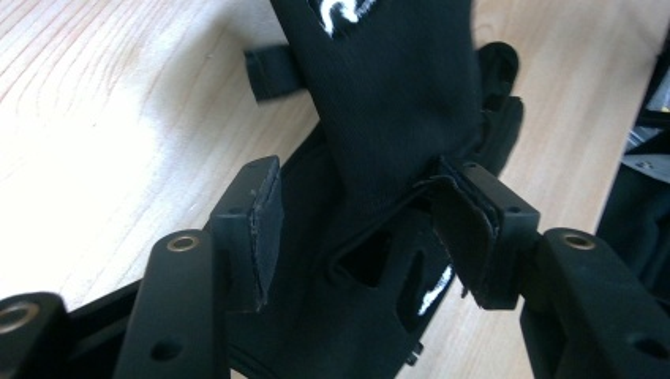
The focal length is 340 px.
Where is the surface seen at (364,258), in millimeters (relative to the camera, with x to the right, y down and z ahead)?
(13, 30, 153)

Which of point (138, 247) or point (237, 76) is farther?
point (237, 76)

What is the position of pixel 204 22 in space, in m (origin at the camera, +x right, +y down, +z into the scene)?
(-0.068, -0.087, 0.177)

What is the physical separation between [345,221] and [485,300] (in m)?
0.081

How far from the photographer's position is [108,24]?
16.6cm

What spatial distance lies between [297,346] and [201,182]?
0.085 m

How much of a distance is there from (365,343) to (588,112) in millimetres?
206

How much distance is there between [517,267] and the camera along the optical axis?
0.078 meters

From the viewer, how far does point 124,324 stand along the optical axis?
0.066 m

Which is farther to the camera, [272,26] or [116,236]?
[272,26]

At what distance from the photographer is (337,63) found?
0.113 metres

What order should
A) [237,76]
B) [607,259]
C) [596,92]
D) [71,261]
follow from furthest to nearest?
[596,92]
[237,76]
[71,261]
[607,259]

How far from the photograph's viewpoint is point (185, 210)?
155 millimetres

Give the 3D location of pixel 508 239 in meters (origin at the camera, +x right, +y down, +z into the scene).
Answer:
(0.038, 0.011, 0.076)

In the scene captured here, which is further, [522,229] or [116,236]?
[116,236]

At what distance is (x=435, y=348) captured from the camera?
167 millimetres

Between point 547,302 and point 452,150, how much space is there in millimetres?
65

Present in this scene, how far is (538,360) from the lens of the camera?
0.218ft

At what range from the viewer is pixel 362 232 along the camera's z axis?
0.155 m

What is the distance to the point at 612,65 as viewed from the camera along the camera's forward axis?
0.237 meters

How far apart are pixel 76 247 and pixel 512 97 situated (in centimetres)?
23.0

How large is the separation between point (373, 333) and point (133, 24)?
187mm

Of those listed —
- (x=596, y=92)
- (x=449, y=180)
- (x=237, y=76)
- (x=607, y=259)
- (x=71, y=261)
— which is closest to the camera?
(x=607, y=259)
